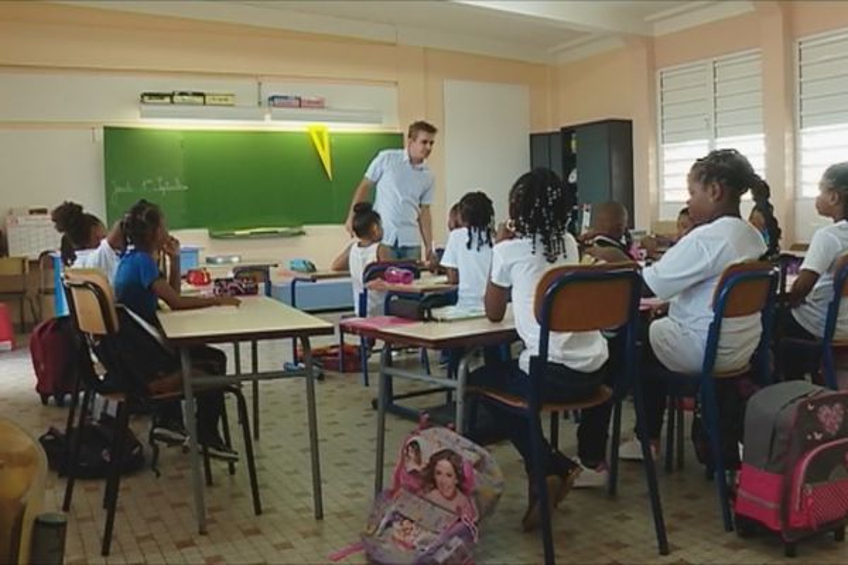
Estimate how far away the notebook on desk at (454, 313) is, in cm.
295.5
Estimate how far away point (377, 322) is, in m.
2.922
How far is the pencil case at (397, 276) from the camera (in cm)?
468.4
